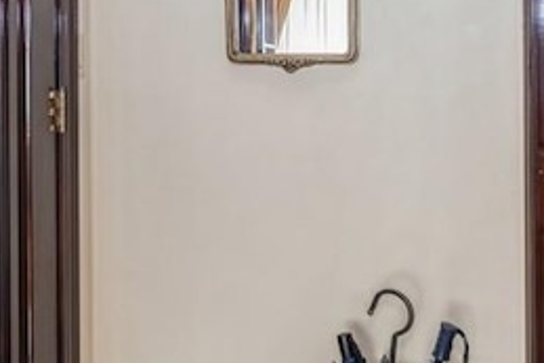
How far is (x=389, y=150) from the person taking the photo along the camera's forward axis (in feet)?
6.83

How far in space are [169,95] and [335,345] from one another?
32.2 inches

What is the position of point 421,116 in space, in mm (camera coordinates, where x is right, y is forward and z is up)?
(378, 2054, 170)

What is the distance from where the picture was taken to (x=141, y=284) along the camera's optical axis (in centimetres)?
226

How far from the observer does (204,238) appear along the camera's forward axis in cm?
220

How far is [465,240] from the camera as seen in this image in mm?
2065

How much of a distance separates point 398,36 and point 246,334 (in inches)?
35.7

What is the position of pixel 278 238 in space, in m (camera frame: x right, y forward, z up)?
(0.01, 2.17, -0.15)

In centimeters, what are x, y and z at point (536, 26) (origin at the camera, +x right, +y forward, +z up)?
(61, 186, 36)

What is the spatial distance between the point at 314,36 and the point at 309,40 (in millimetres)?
15

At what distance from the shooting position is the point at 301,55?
2.08 m

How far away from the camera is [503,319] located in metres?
2.06

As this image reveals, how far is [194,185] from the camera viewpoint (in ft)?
7.20

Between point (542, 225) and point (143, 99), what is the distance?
108cm

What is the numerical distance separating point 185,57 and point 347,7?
0.46 metres

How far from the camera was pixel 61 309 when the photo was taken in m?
2.05

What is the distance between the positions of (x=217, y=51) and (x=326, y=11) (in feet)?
1.04

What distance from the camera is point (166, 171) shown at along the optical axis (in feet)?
7.23
